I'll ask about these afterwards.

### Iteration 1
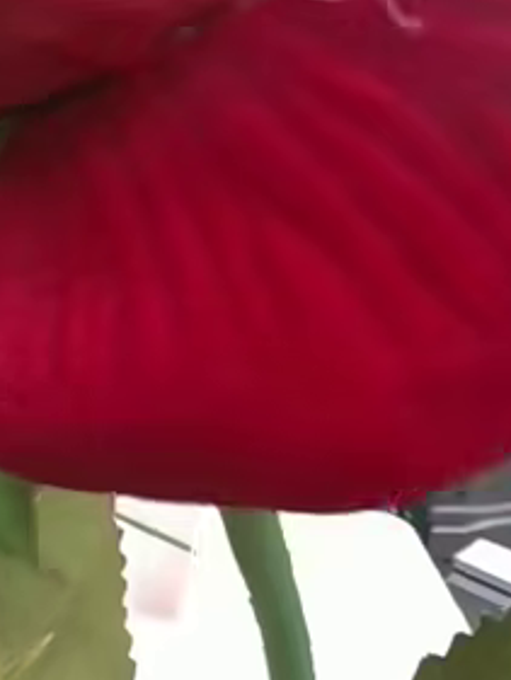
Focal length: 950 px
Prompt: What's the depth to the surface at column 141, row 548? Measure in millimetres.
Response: 819 millimetres

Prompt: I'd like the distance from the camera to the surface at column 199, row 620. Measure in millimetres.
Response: 783 millimetres


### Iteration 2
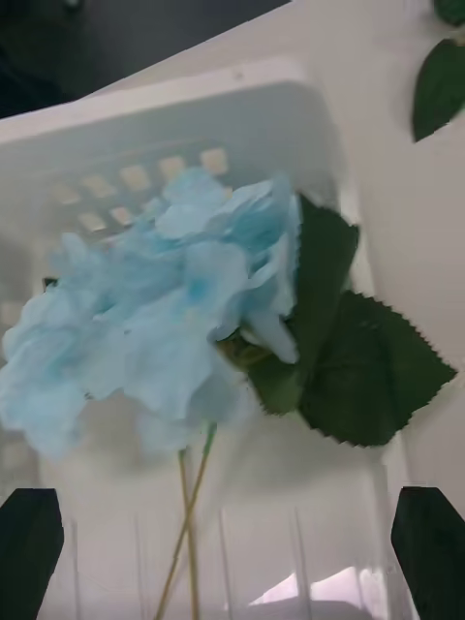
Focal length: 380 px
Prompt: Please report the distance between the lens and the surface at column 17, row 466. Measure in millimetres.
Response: 265 millimetres


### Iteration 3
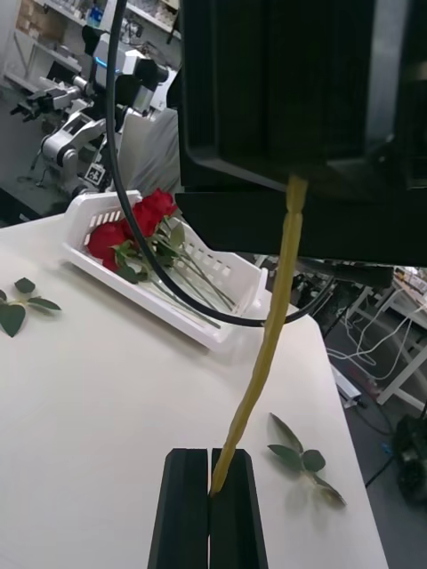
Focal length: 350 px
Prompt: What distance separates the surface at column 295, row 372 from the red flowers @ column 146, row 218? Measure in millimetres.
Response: 437 millimetres

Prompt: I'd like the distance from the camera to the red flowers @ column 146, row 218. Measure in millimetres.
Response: 702 millimetres

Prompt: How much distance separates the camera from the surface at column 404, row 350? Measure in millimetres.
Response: 3372 millimetres

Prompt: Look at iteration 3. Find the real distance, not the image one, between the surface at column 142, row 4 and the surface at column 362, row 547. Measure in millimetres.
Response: 5848 millimetres


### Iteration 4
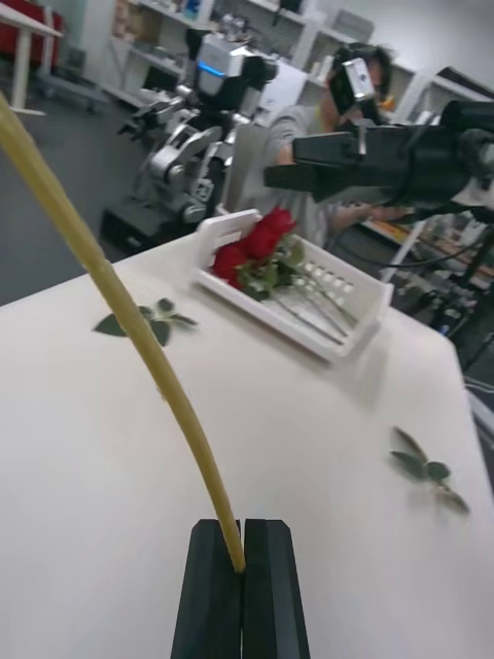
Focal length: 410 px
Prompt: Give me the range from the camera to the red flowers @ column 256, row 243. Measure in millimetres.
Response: 820 millimetres


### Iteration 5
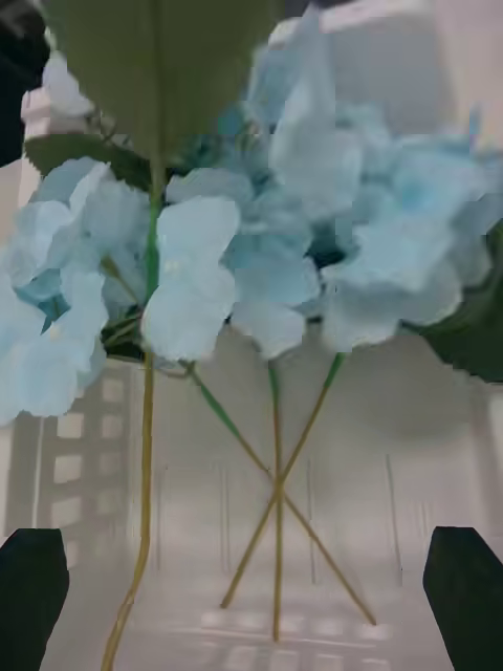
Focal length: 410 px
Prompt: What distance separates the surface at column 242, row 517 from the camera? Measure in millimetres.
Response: 277 millimetres

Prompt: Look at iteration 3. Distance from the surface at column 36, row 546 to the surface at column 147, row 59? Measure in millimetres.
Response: 2219 millimetres

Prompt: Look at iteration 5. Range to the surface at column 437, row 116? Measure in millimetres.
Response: 265 millimetres

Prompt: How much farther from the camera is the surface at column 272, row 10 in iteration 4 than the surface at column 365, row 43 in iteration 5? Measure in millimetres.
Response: 4273 millimetres

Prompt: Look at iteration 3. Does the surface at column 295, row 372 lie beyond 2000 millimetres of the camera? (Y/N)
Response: N

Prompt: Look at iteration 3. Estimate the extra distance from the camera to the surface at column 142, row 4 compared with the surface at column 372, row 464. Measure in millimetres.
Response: 2579 millimetres

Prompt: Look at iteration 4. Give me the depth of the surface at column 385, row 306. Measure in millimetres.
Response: 756 millimetres

